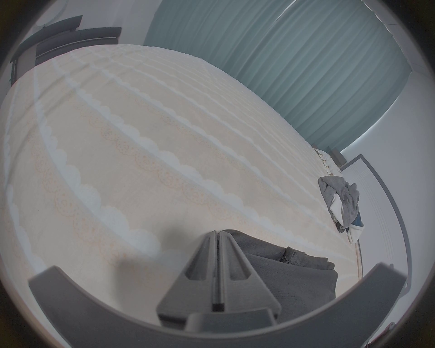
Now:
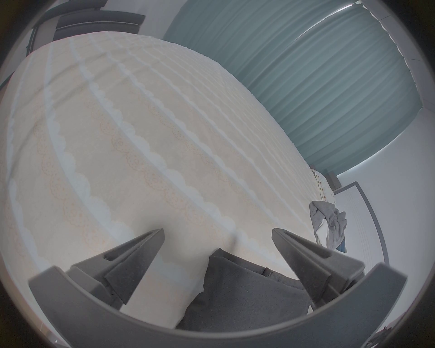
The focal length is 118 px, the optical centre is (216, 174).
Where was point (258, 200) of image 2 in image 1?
[264, 176]
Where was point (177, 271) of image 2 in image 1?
[179, 259]
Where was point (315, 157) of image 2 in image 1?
[315, 136]
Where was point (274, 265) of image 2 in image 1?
[294, 244]
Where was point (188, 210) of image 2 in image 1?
[186, 188]
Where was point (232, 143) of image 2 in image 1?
[226, 124]
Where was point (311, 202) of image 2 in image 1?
[319, 179]
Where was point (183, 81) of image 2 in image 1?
[168, 76]
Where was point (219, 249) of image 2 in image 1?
[228, 229]
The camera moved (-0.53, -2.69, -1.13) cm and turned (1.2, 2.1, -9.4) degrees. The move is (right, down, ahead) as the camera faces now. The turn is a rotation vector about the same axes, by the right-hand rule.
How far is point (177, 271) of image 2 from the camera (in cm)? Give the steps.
Match in image 1: (179, 259)
Lens distortion: too large to triangulate
Depth by eye: about 8.3 cm
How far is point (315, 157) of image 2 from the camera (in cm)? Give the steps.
Match in image 1: (315, 136)
Lens distortion: too large to triangulate
Depth by eye: about 125.2 cm
